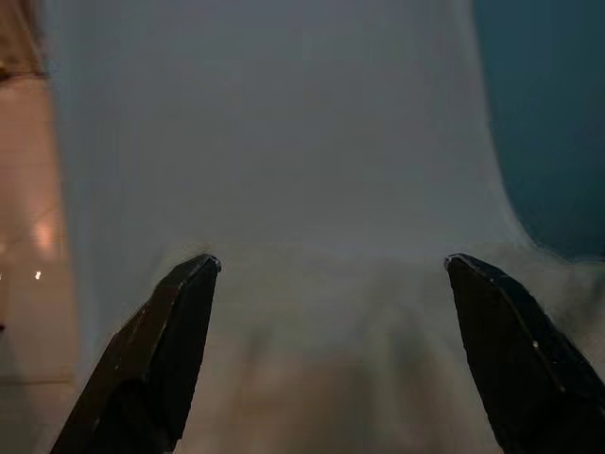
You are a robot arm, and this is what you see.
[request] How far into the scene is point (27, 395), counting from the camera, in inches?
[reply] roughly 32.6 in
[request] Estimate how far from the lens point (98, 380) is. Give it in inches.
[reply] roughly 2.6 in
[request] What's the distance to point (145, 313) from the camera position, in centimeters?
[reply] roughly 7.8 cm
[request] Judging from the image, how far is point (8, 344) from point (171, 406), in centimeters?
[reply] roughly 106.0 cm
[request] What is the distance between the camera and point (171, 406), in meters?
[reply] roughly 0.076 m
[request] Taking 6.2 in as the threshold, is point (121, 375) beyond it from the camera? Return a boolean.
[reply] false
